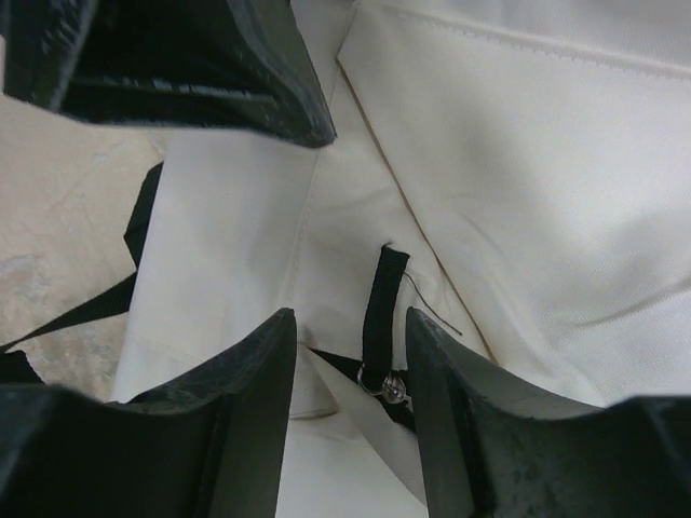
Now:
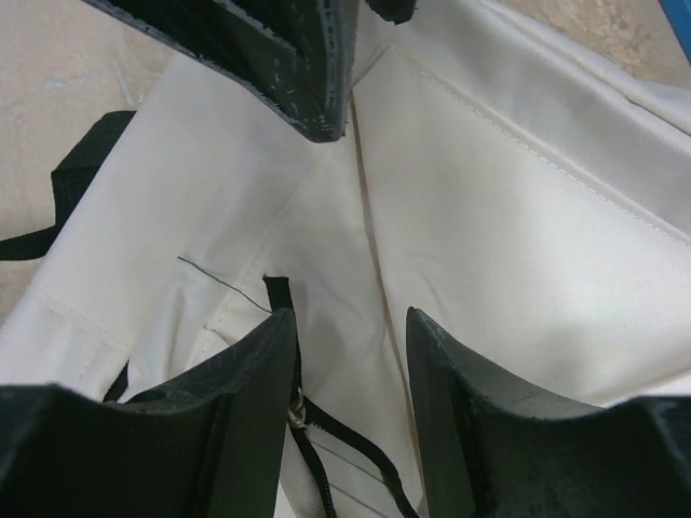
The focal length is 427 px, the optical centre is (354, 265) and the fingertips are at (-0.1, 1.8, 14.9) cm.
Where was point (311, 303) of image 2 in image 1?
[363, 275]
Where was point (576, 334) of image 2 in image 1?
[642, 224]
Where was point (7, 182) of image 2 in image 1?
[88, 253]
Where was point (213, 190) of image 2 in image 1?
[242, 202]
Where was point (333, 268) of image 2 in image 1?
[374, 235]
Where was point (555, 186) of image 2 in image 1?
[575, 78]
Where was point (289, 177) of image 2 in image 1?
[307, 164]
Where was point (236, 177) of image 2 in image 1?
[260, 182]
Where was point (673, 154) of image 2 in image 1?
out of view
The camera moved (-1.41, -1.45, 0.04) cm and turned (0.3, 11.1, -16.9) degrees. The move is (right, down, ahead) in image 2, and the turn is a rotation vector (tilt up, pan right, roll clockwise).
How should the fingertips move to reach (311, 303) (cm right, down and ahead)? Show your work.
Same point in image 1: (363, 275)
Lens distortion: small
Without the rotation = (363, 275) rotated by (-0.3, -11.1, 16.9) degrees = (277, 267)
Disparity in y = 267 - 303 = -36 px
Pixels from centre = 267 - 265 = 2 px
Depth = (focal length * move down - pixels from centre * move ahead) / disparity = (427 * (-1.45) - 2 * 0.04) / (-36) = (-619.15 - 0.08) / (-36) = -619.23 / (-36) = 17.2 cm
Right of the camera = (x - centre x) * depth / focal length = (311 - 354) * 17.2 / 427 = -1.7 cm
Down from the camera = (y - centre y) * depth / focal length = (303 - 265) * 17.2 / 427 = 1.5 cm
Offset = (right, down, depth) - fingertips = (-1.7, 1.5, 17.2) - (-0.1, 1.8, 14.9) = (-1.6, -0.3, 2.3) cm
Between the fingers? no
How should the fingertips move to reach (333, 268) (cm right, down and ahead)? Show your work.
Same point in image 1: (374, 235)
Lens distortion: small
Without the rotation = (374, 235) rotated by (-0.3, -11.1, 16.9) degrees = (300, 232)
Disparity in y = 232 - 268 = -36 px
Pixels from centre = 232 - 265 = -33 px
Depth = (focal length * move down - pixels from centre * move ahead) / disparity = (427 * (-1.45) - (-33) * 0.04) / (-36) = (-619.15 - (-1.32)) / (-36) = -617.83 / (-36) = 17.2 cm
Right of the camera = (x - centre x) * depth / focal length = (333 - 354) * 17.2 / 427 = -0.8 cm
Down from the camera = (y - centre y) * depth / focal length = (268 - 265) * 17.2 / 427 = 0.1 cm
Offset = (right, down, depth) - fingertips = (-0.8, 0.1, 17.2) - (-0.1, 1.8, 14.9) = (-0.7, -1.7, 2.3) cm
Between the fingers? no
